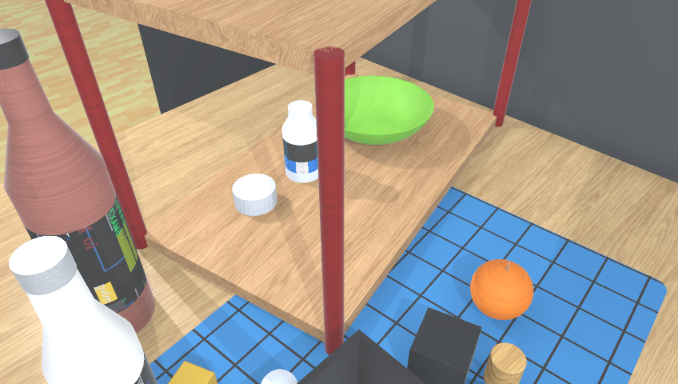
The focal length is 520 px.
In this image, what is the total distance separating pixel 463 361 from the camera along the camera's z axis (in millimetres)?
440

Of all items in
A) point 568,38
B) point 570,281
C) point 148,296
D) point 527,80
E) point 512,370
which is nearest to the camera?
point 512,370

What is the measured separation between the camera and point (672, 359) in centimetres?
49.8

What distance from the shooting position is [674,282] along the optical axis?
57.1cm

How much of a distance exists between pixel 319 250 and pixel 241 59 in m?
1.632

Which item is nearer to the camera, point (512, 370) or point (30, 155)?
point (30, 155)

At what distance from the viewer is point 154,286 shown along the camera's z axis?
1.871 ft

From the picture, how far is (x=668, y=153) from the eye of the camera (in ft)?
2.284

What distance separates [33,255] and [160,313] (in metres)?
0.269

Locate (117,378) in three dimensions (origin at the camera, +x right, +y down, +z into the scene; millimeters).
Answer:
(-145, 122, 339)

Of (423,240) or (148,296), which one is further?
(423,240)

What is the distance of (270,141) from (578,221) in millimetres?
430

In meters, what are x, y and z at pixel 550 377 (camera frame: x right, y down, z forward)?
(0.198, 0.173, 0.484)

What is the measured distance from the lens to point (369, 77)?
81.7 cm

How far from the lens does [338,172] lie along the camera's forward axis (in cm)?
36.1

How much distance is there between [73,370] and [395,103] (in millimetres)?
605

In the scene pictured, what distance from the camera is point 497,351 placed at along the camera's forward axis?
0.463m

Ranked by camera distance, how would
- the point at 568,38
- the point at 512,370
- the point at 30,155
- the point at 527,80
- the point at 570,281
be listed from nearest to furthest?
1. the point at 30,155
2. the point at 512,370
3. the point at 570,281
4. the point at 568,38
5. the point at 527,80

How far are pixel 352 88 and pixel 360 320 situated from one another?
408 mm

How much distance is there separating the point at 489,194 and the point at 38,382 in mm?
552

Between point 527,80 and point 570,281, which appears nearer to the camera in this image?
point 570,281

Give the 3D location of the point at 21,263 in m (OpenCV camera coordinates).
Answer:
(-0.176, 0.040, 0.286)

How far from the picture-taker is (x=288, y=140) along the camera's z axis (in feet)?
2.119
